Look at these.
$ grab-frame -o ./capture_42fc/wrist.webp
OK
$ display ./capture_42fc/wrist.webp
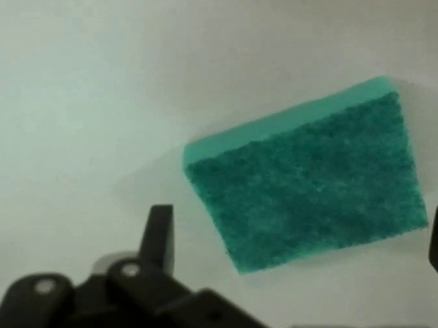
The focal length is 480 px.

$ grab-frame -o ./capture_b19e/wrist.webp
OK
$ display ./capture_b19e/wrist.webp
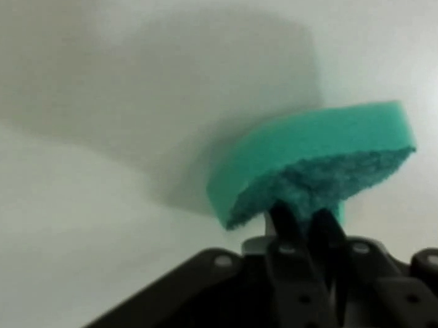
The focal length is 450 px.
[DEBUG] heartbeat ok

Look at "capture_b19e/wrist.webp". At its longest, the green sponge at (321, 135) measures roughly 6.5 centimetres.
